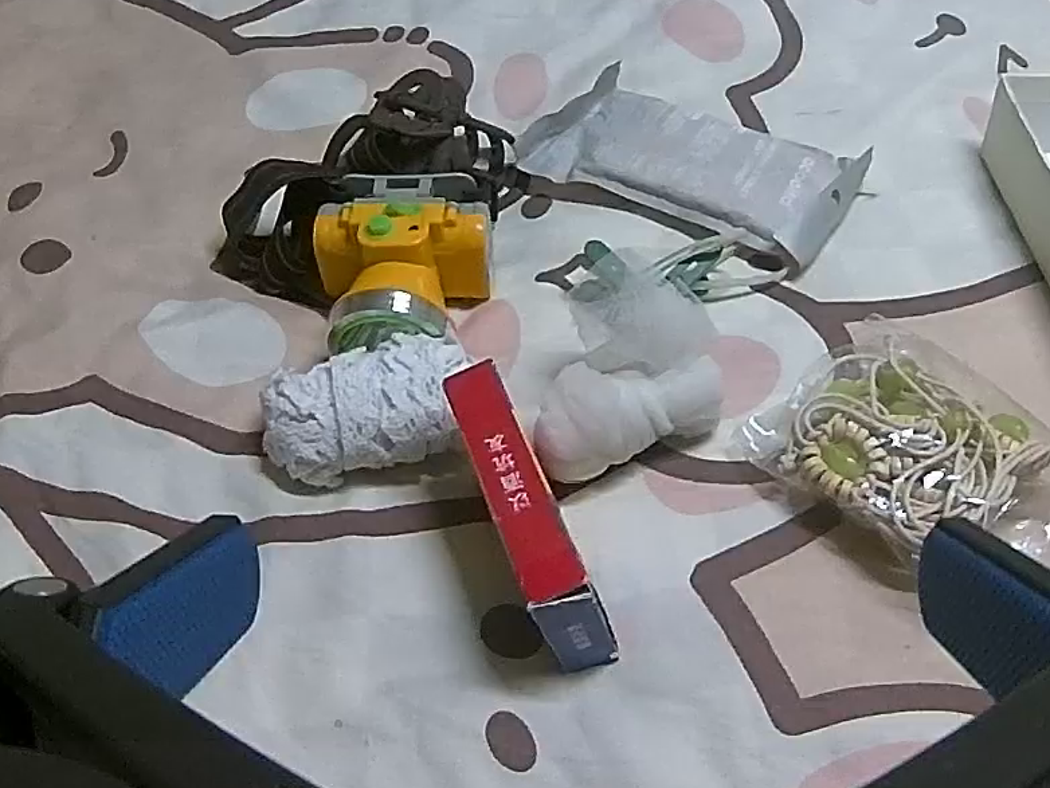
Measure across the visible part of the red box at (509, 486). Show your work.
Physical span ~ 10.5 cm
Opposite edges: (458, 370), (591, 668)
Span in pixels = sqrt((591 - 458)**2 + (668 - 370)**2) = 326 px
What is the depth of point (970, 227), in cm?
45.7
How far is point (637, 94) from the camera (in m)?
0.50
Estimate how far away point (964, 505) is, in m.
0.32
